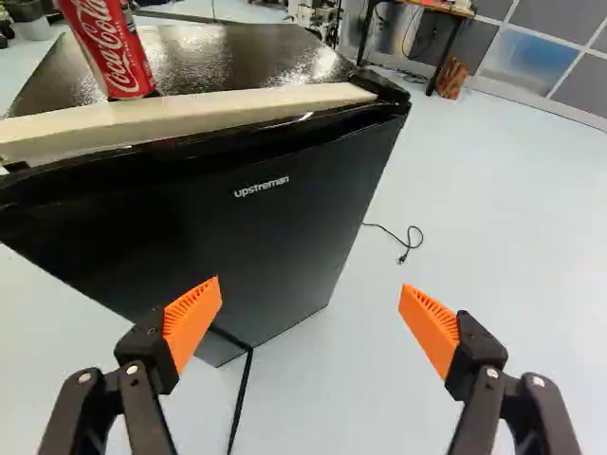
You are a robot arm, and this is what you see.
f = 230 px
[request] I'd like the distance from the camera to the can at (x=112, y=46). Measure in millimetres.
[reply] Estimated at 215 millimetres.
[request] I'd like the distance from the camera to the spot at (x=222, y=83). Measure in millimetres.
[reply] Estimated at 297 millimetres.
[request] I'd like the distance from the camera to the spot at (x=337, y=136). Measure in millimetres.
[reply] Estimated at 297 millimetres.
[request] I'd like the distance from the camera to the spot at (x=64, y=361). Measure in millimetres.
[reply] Estimated at 694 millimetres.
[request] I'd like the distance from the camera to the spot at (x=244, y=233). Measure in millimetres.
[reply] Estimated at 337 millimetres.
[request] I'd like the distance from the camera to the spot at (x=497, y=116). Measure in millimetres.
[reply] Estimated at 2383 millimetres.
